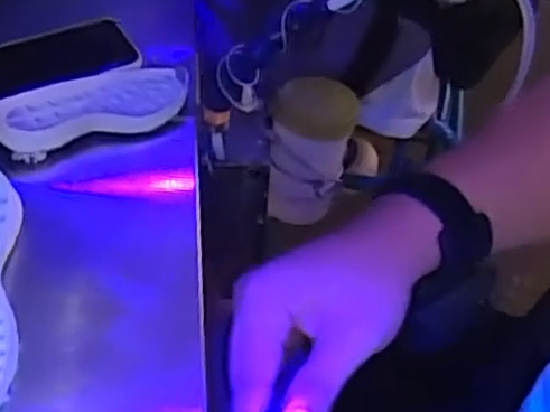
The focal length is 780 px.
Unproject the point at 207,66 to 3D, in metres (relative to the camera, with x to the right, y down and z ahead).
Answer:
(-0.075, -0.156, 0.863)

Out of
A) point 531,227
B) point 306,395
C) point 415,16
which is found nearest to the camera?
point 306,395

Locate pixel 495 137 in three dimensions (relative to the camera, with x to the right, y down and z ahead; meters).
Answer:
(0.136, -0.043, 0.490)

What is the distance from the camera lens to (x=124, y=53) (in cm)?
69.6

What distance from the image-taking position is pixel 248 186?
2.378ft

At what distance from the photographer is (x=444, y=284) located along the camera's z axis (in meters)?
0.46

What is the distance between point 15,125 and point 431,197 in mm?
341

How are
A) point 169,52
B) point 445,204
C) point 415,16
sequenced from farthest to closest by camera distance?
point 415,16, point 169,52, point 445,204

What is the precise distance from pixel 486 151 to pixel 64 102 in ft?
1.12

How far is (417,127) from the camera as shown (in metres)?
0.96

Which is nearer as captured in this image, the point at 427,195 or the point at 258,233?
the point at 427,195

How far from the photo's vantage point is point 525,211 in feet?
1.61

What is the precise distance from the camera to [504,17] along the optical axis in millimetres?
894

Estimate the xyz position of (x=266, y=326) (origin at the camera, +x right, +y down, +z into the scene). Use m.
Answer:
(-0.005, 0.061, 0.400)

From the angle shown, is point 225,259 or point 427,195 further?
point 225,259

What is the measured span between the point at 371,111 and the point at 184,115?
0.34 metres

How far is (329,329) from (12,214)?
0.884 feet

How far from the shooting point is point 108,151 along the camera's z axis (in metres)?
0.62

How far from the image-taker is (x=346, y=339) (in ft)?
1.31

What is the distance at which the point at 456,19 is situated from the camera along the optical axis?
2.876 ft

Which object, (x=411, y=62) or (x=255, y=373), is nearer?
(x=255, y=373)

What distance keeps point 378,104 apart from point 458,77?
11.3cm

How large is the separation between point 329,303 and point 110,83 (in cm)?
33.6
